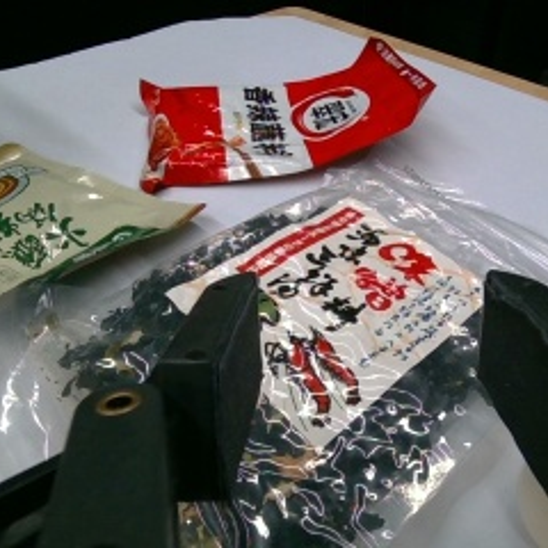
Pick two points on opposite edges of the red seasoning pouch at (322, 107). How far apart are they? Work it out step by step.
Actual size ≈ 19.9 cm
Edge pixels: (150, 140), (433, 87)
Size in pixels = √((433 - 150)² + (140 - 87)²) = 288 px
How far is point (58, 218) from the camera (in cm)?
29.5
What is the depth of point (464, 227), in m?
0.288
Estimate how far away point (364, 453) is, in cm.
17.7
